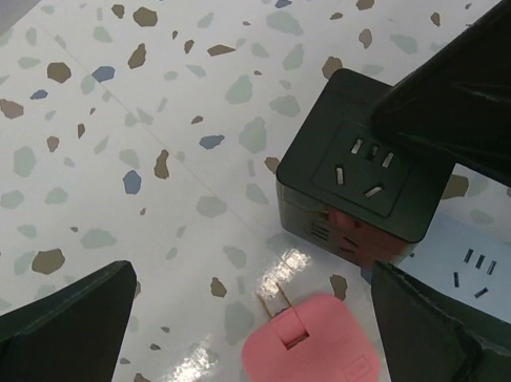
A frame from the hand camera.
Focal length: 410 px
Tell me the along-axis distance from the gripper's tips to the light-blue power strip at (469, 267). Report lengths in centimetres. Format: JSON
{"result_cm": 3.4}

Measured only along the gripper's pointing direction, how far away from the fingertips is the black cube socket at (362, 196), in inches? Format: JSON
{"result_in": 0.9}

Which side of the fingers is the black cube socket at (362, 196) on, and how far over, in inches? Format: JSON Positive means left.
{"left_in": -1.6}

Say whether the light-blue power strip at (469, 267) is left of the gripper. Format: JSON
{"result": false}

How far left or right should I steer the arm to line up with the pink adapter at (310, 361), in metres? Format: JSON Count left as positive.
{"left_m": -0.028}

